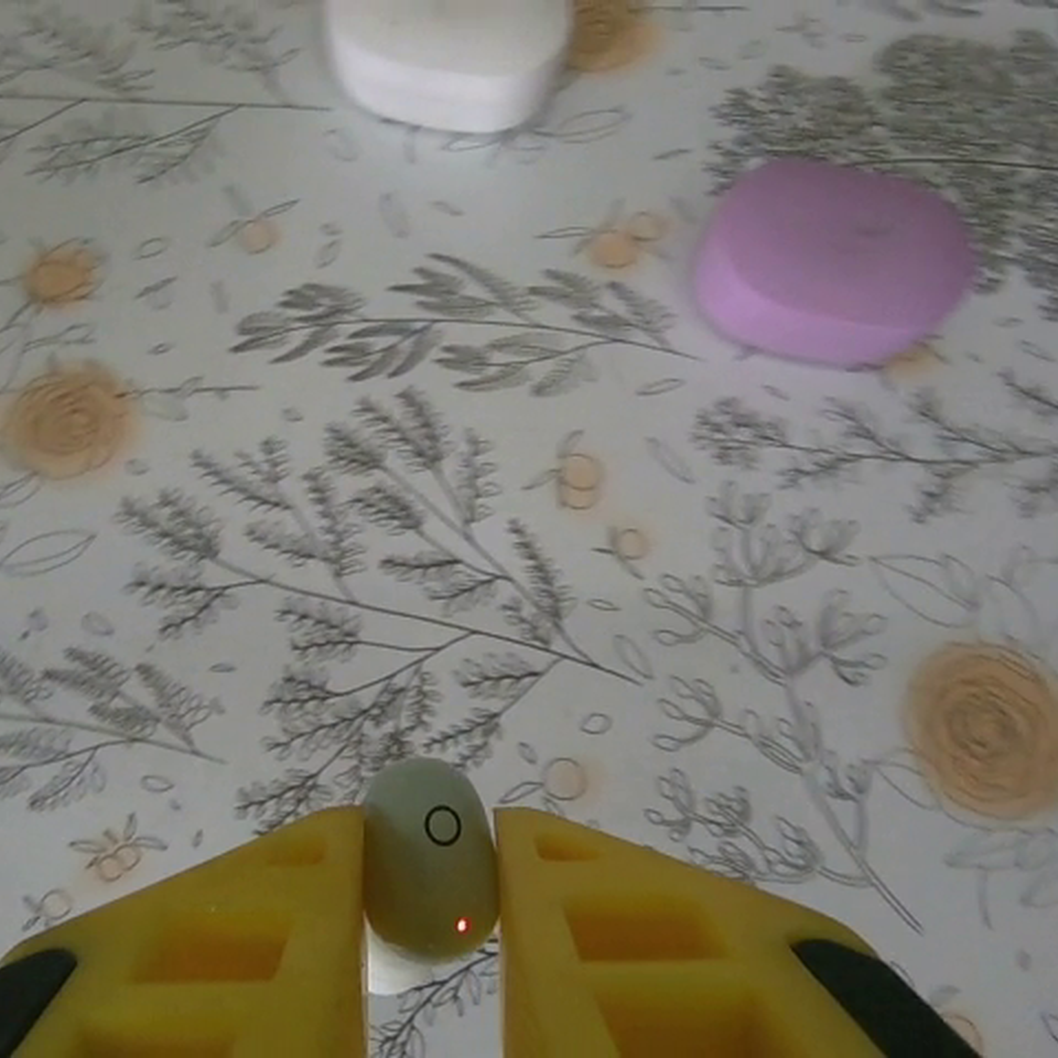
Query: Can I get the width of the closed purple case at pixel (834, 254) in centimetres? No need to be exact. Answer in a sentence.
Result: The closed purple case at pixel (834, 254) is roughly 6 cm across.
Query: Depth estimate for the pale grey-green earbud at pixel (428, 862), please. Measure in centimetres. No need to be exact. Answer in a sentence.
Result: The estimated depth of the pale grey-green earbud at pixel (428, 862) from the camera is 9 cm.
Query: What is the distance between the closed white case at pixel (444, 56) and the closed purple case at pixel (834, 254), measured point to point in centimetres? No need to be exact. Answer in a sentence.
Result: As the crow flies, the closed white case at pixel (444, 56) to the closed purple case at pixel (834, 254) is 10 cm.
